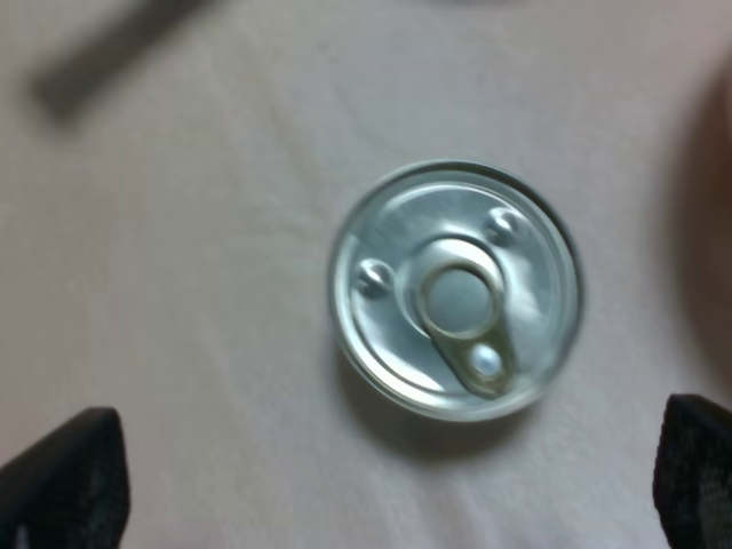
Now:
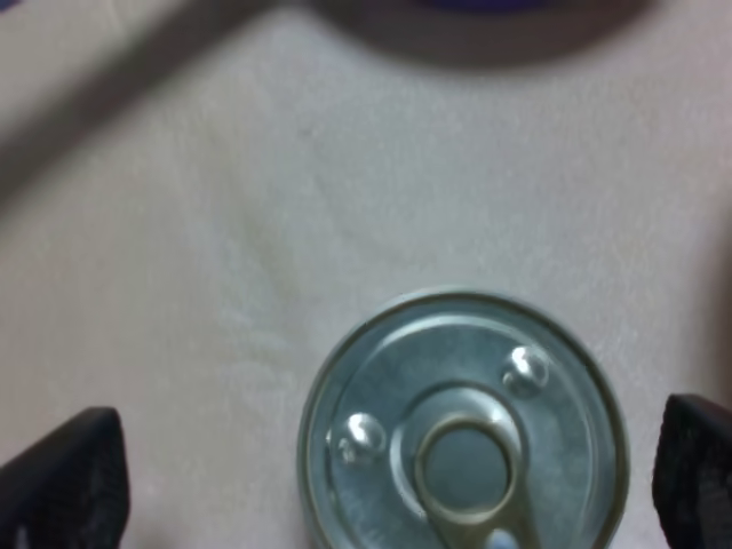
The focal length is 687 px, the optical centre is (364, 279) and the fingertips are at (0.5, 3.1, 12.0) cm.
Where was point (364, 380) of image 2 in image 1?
[376, 233]
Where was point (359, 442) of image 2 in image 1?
[373, 279]
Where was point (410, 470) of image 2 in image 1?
[413, 301]
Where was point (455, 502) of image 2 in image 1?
[449, 324]
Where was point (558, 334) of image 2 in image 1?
[531, 197]
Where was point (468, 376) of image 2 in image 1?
[458, 230]
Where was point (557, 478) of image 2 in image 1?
[529, 307]
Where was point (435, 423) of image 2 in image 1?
[432, 266]
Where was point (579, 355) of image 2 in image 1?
[548, 214]
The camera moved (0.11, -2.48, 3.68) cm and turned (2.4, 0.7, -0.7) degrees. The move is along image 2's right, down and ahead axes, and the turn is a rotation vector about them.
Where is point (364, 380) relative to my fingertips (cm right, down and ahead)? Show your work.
In image 1: (376, 233)
Lens distortion: small
Corrected for the turn = (376, 233) rotated by (-2.4, -0.7, 0.7) degrees = (368, 262)
Parallax in y = 262 − 380 = -118 px
Pixels from centre = 262 − 279 = -17 px
Depth = (focal length × move down − pixels from centre × move ahead) ÷ parallax = (687 × (-2.48) − (-17) × 3.68) ÷ (-118) = (-1703.76 − (-62.56)) ÷ (-118) = -1641.2 ÷ (-118) = 13.9 cm
Right of the camera = (x − centre x) × depth ÷ focal length = (364 − 364) × 13.9 ÷ 687 = 0.0 cm
Down from the camera = (y − centre y) × depth ÷ focal length = (380 − 279) × 13.9 ÷ 687 = 2.0 cm
From the fingertips = (right, down, depth) − fingertips = (0.0, 2.0, 13.9) − (0.5, 3.1, 12.0) = (-0.5, -1.1, 1.9) cm
If I closed now, would that point be between the fingertips? no
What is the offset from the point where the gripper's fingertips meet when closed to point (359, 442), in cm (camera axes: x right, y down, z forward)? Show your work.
In image 1: (373, 279)
Lens distortion: small
Corrected for the turn = (373, 279) rotated by (-2.4, -0.7, 0.7) degrees = (364, 308)
Parallax in y = 308 − 442 = -134 px
Pixels from centre = 308 − 279 = 29 px
Depth = (focal length × move down − pixels from centre × move ahead) ÷ parallax = (687 × (-2.48) − 29 × 3.68) ÷ (-134) = (-1703.76 − 106.72) ÷ (-134) = -1810.48 ÷ (-134) = 13.5 cm
Right of the camera = (x − centre x) × depth ÷ focal length = (359 − 364) × 13.5 ÷ 687 = -0.1 cm
Down from the camera = (y − centre y) × depth ÷ focal length = (442 − 279) × 13.5 ÷ 687 = 3.2 cm
From the fingertips = (right, down, depth) − fingertips = (-0.1, 3.2, 13.5) − (0.5, 3.1, 12.0) = (-0.6, 0.1, 1.5) cm
If I closed now, would that point be between the fingertips? maybe
